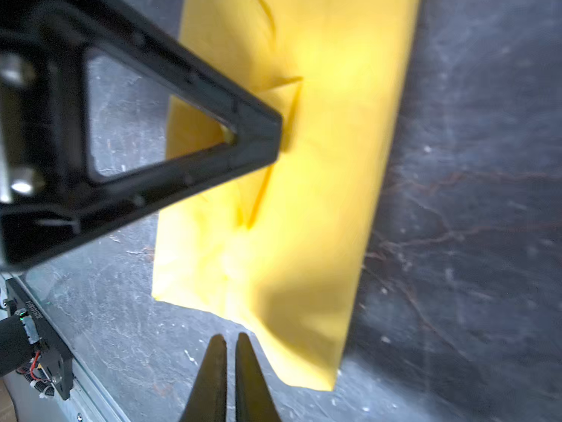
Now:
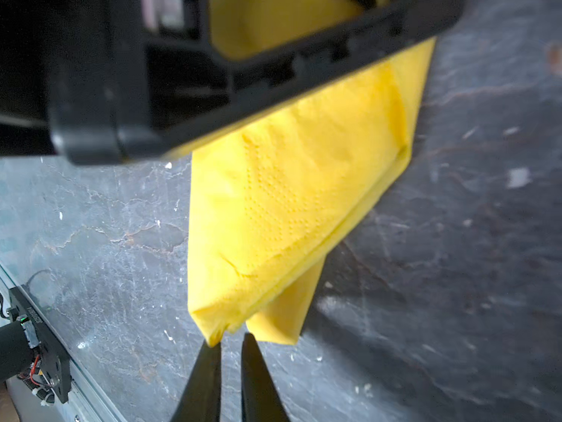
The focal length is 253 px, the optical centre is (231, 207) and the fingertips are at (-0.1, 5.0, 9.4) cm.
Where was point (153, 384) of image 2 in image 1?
[169, 399]
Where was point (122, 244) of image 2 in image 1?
[140, 258]
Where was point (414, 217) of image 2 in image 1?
[498, 288]
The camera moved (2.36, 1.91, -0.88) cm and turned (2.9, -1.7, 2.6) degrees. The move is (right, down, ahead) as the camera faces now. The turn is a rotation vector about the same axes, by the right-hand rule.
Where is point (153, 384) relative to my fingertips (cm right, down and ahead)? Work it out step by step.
Same point in image 1: (169, 399)
Lens distortion: small
With the camera's turn undone = (169, 399) rotated by (-2.9, 1.7, -2.6) degrees = (184, 421)
Parallax in y = 421 - 384 = 37 px
Pixels from centre = 421 - 207 = 214 px
Depth = (focal length × move down - pixels from centre × move ahead) / parallax = (253 × 1.91 - 214 × (-0.88)) / 37 = (483.23 - (-188.32)) / 37 = 671.55 / 37 = 18.1 cm
Right of the camera ≈ -5.5 cm
Down from the camera ≈ 11.9 cm
Offset = (right, down, depth) - fingertips = (-5.5, 11.9, 18.1) - (-0.1, 5.0, 9.4) = (-5.4, 6.9, 8.7) cm
Between the fingers? no
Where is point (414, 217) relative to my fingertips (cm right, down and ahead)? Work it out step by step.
Same point in image 1: (498, 288)
Lens distortion: small
With the camera's turn undone = (498, 288) rotated by (-2.9, 1.7, -2.6) degrees = (523, 292)
Parallax in x = 523 - 414 = 109 px
Pixels from centre = 523 - 231 = 292 px
Depth = (focal length × move right - pixels from centre × move ahead) / parallax = (253 × 2.36 - 292 × (-0.88)) / 109 = (597.08 - (-256.96)) / 109 = 854.04 / 109 = 7.8 cm
Right of the camera = (x - centre x) × depth / focal length = (414 - 231) × 7.8 / 253 = 5.6 cm
Down from the camera = (y - centre y) × depth / focal length = (217 - 207) × 7.8 / 253 = 0.3 cm
Offset = (right, down, depth) - fingertips = (5.6, 0.3, 7.8) - (-0.1, 5.0, 9.4) = (5.7, -4.7, -1.6) cm
Between the fingers? no
